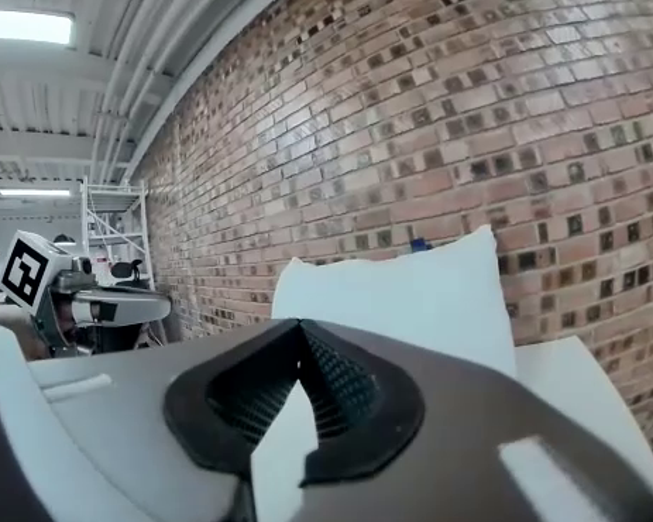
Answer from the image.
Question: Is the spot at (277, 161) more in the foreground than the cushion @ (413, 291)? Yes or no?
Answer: No

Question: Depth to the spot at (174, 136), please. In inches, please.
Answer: Approx. 46.2 inches

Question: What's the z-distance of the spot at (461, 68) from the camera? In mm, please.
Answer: Approx. 378 millimetres

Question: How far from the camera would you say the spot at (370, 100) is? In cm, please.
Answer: Approx. 52.2 centimetres

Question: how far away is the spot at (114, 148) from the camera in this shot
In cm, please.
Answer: Approx. 157.6 centimetres

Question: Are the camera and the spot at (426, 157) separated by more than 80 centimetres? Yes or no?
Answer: No

